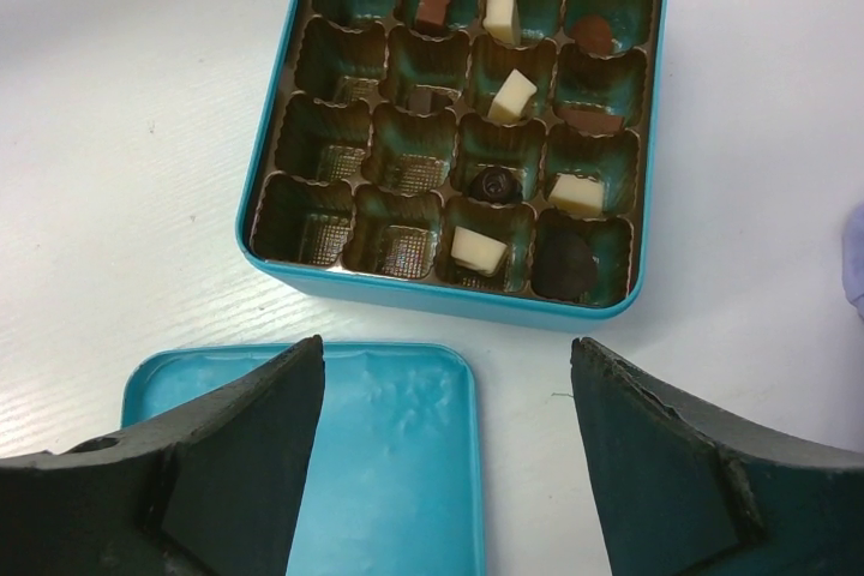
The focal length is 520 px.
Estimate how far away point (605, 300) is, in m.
0.24
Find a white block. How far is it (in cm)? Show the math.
Pixel: (477, 252)
Edges: (453, 243), (501, 262)
Size in the image = sqrt((501 - 453)**2 + (262 - 243)**2) = 52 px
True size ~ 2.5 cm
Depth = focal length * true size / size in the image = 520 * 2.5 / 52 = 25.0 cm
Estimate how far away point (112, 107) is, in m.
0.32
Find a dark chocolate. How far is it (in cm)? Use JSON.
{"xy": [589, 30], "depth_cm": 27.4}
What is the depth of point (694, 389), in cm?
26.2
